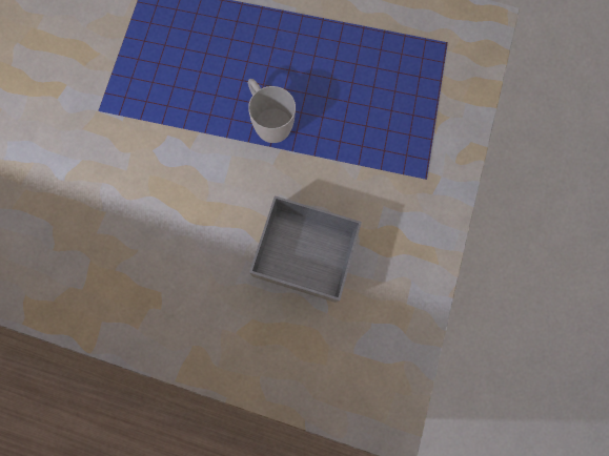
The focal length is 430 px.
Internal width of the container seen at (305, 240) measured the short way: 12cm
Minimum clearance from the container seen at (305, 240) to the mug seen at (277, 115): 11cm
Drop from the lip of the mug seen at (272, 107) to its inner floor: 6cm
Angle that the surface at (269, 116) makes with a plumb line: 89°
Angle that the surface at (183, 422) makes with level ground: 90°
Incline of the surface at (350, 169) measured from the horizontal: 2°
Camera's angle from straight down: 12°
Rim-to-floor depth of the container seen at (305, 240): 6cm
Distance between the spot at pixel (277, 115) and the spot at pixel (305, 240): 23cm
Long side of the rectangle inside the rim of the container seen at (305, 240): 13cm
